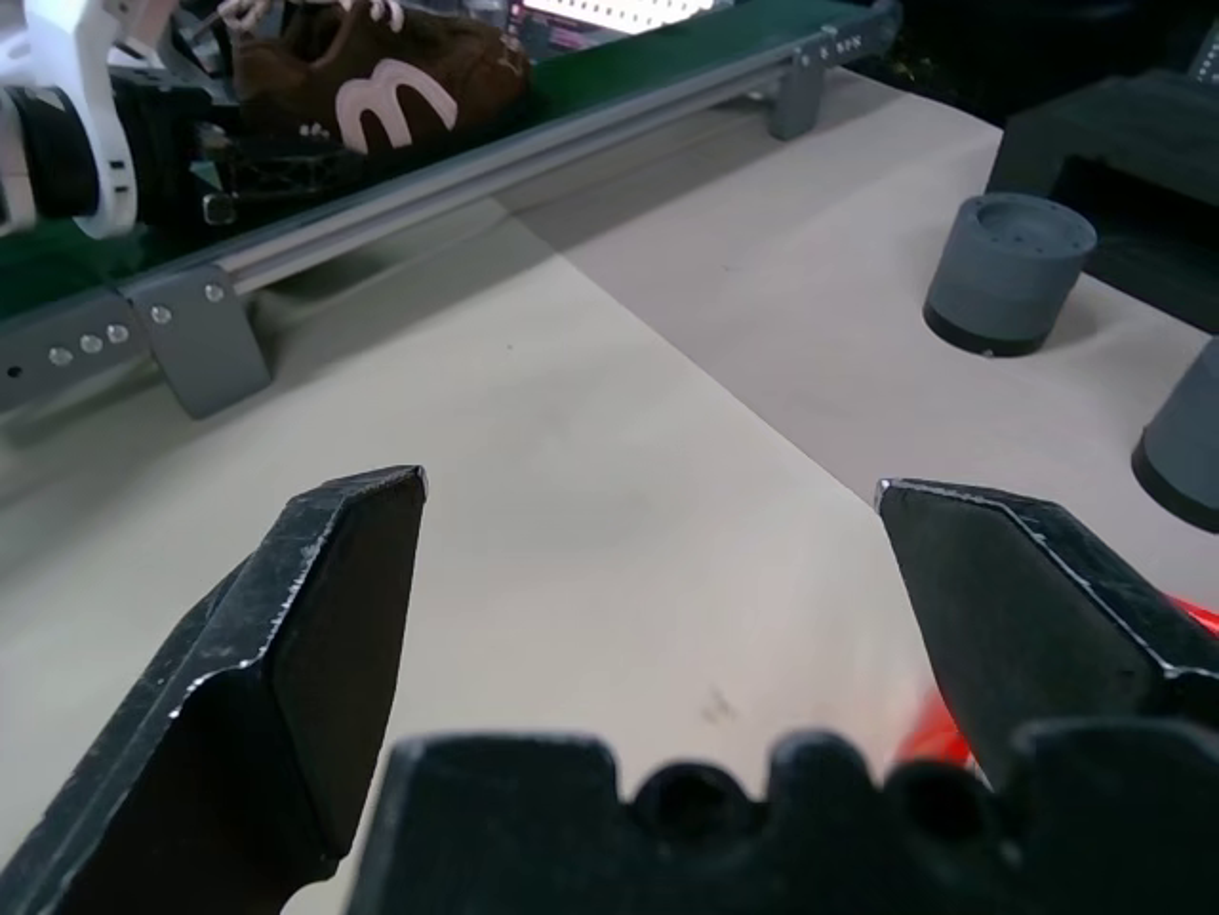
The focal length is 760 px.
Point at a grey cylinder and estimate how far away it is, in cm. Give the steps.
Position in the image: (1018, 248)
Endpoints: (979, 351), (1038, 199)
Size in pixels = √((1038 - 979)² + (351 - 199)²) = 163 px
Real size ≈ 8.3 cm
Depth = focal length · real size / size in pixels = 760 · 8.3 / 163 = 38.7 cm
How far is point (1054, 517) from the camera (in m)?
0.075
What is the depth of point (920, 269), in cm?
45.6
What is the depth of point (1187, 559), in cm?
29.2
